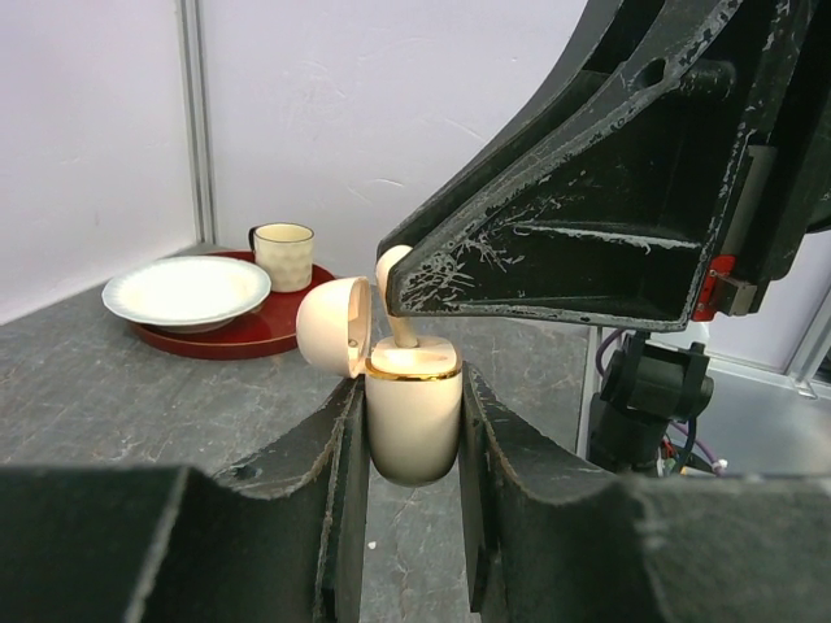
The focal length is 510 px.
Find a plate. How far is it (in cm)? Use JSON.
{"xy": [183, 295], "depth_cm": 70.9}
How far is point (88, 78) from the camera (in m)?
0.70
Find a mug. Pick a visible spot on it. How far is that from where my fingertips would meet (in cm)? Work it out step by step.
Where the fingertips would meet: pixel (417, 377), depth ≈ 14.9 cm
Mug: pixel (281, 245), depth ≈ 73.8 cm
Forward = object depth − fingertip depth = 73.8 − 14.9 = 58.9 cm
Right of the fingertips ≈ -20.5 cm
Down from the fingertips ≈ -11.7 cm
Distance = √(forward² + right² + down²) = √(58.9² + (-20.5)² + (-11.7)²) = 63.5 cm
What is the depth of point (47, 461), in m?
0.45
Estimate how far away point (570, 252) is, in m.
0.14
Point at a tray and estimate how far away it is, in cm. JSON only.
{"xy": [261, 331], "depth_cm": 67.6}
